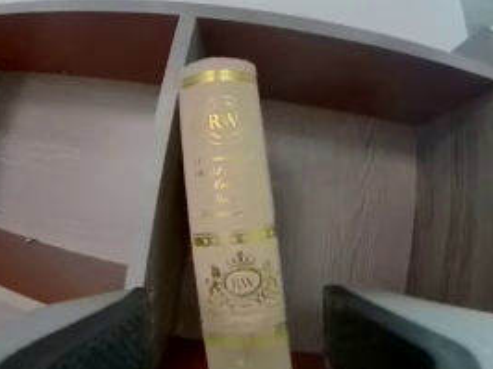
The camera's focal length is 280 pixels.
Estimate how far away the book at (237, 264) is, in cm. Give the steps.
Physical size ≈ 4.2 cm
Edge pixels: (194, 270), (280, 260)
Size in the image = sqrt((280 - 194)^2 + (270 - 260)^2) = 87 px
Distance = focal length * physical size / size in the image = 280 * 4.2 / 87 = 13.5 cm
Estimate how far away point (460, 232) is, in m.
0.205
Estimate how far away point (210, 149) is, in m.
0.133
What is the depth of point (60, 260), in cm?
23.5
